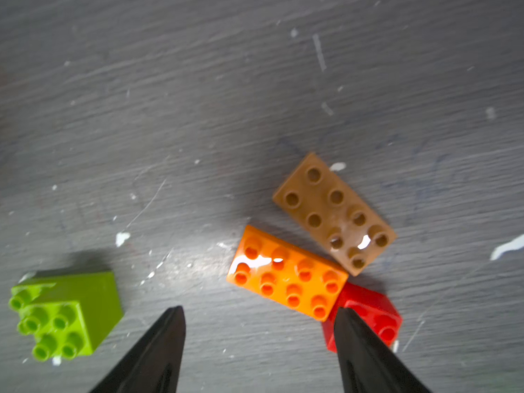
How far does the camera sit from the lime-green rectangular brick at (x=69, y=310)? Along the camera's viewing axis, the lime-green rectangular brick at (x=69, y=310) is 12.5cm out.
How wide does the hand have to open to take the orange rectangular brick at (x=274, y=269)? Side to side, the width of the orange rectangular brick at (x=274, y=269) is about 3.2cm.
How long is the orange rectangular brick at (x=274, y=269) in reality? The estimated length of the orange rectangular brick at (x=274, y=269) is 5.9cm.
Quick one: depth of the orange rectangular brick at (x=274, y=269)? From where the picture was taken, the orange rectangular brick at (x=274, y=269) is about 12.8cm away.
